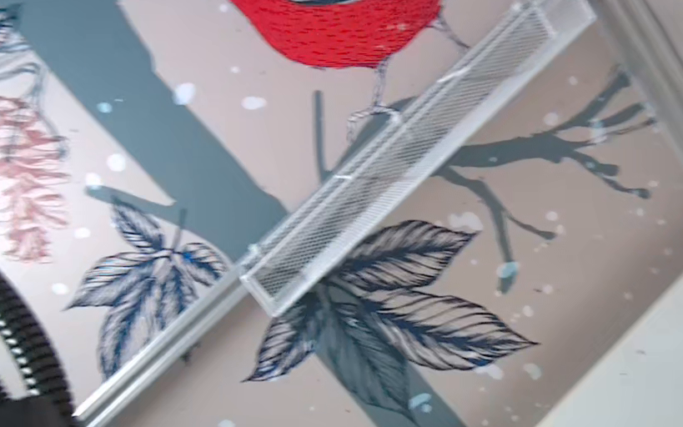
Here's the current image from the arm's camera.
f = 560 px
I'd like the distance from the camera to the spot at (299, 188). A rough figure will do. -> about 674 mm
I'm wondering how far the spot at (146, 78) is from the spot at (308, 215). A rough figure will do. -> about 225 mm
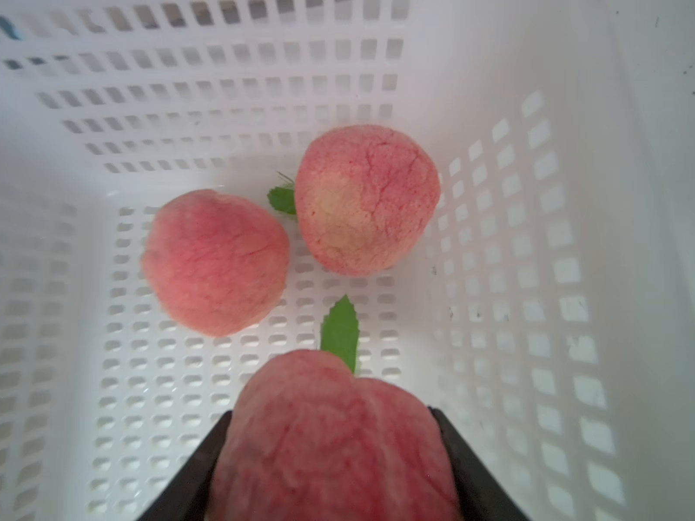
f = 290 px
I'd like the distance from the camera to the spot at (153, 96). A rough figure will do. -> about 132 mm
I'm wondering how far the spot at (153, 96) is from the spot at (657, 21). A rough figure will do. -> about 333 mm
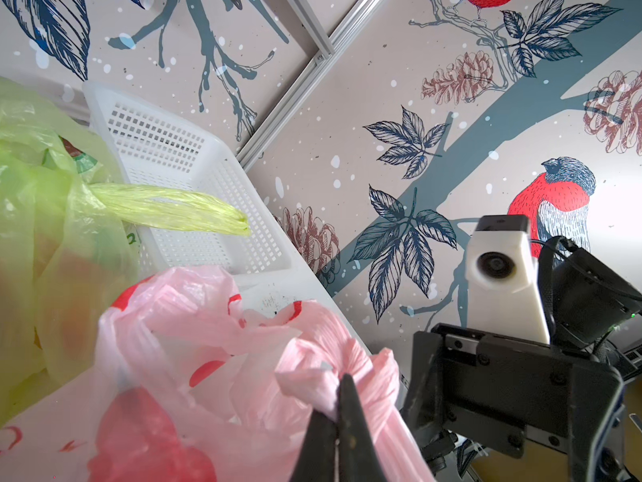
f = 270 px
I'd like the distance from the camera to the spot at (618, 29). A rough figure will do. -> about 539 mm
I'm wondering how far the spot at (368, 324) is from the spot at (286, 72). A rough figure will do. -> about 744 mm
